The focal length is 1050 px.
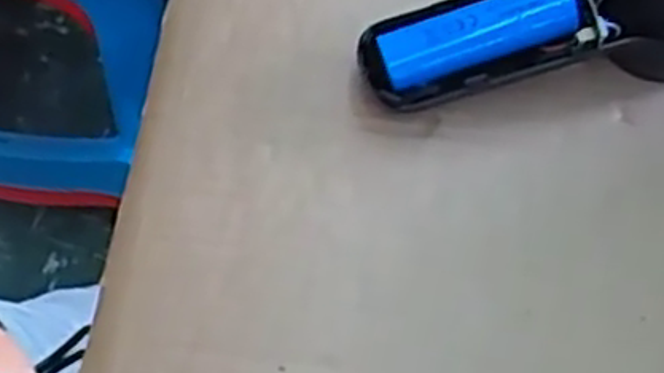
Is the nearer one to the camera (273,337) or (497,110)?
(273,337)

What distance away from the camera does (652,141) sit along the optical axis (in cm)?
39.4

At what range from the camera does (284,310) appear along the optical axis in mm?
353

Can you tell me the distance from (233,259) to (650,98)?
17.2 centimetres

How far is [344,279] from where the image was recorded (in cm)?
35.8

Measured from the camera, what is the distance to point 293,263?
0.36 metres

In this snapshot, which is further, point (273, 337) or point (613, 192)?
point (613, 192)

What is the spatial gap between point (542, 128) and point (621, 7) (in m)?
0.05

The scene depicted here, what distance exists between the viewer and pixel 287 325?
349 millimetres

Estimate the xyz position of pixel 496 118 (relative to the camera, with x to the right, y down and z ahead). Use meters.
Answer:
(0.062, -0.026, 0.396)

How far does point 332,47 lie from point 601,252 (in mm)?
127

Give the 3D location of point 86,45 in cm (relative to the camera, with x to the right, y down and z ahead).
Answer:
(-31.7, -18.2, 135.7)

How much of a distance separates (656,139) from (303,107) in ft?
0.44

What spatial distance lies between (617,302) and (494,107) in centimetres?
8.8

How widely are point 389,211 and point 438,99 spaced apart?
0.152 ft

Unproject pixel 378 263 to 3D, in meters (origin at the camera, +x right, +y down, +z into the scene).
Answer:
(0.016, 0.027, 0.362)

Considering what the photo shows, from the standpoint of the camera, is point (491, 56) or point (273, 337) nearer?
point (273, 337)

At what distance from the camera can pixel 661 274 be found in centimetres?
36.4

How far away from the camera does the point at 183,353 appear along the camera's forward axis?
0.34 metres

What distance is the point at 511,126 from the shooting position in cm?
39.4

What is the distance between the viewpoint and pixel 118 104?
3.326ft
